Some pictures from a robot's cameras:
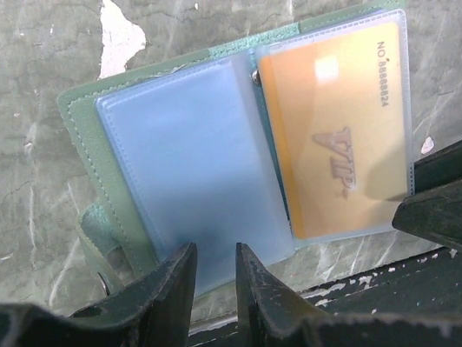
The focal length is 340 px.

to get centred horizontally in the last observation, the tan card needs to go left.
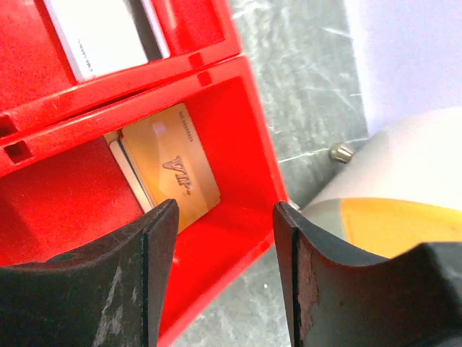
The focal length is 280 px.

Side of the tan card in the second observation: left.
